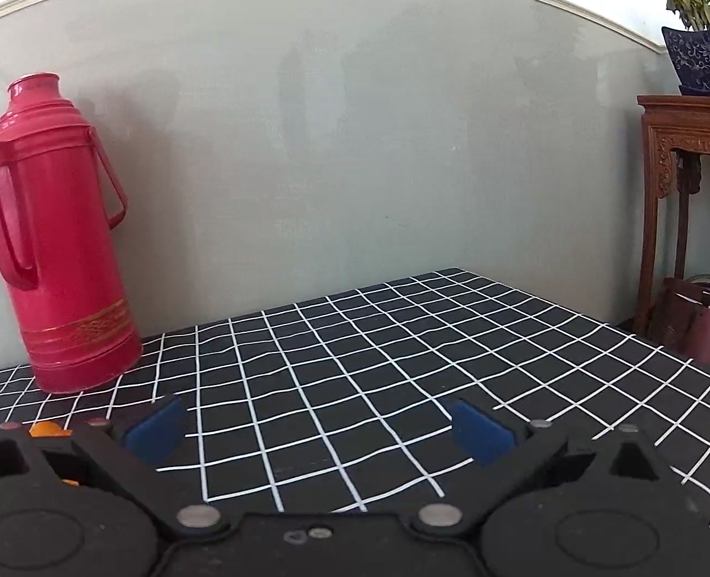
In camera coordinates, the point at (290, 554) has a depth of 47 millimetres.
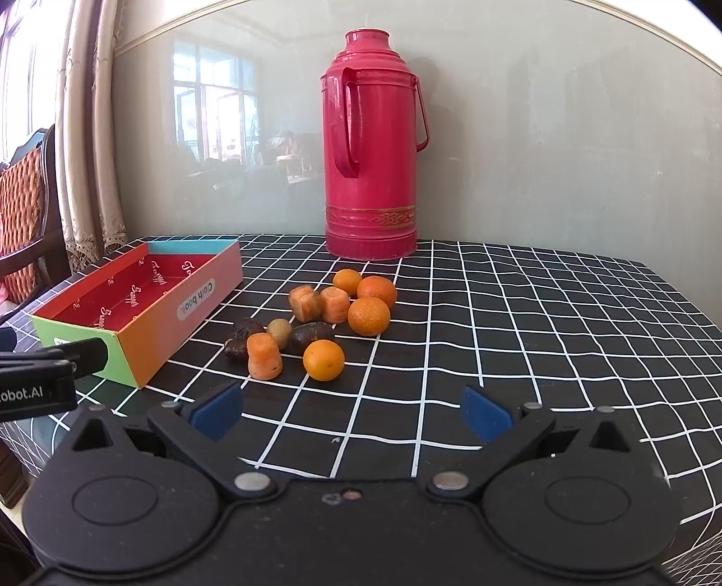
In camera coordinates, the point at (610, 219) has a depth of 485 millimetres.
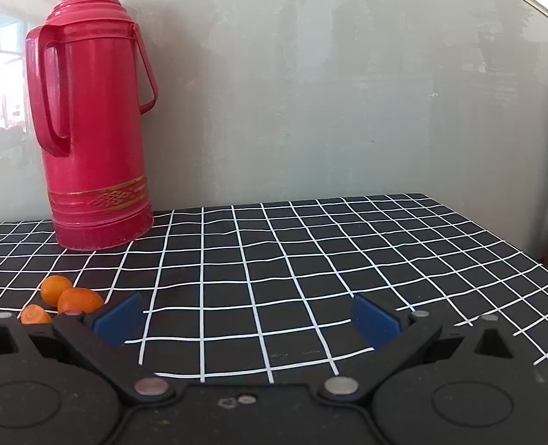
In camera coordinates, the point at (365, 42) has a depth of 469 millimetres.
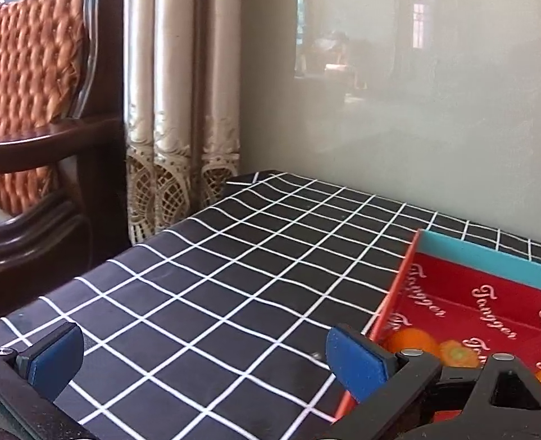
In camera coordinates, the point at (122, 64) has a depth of 652 millimetres.
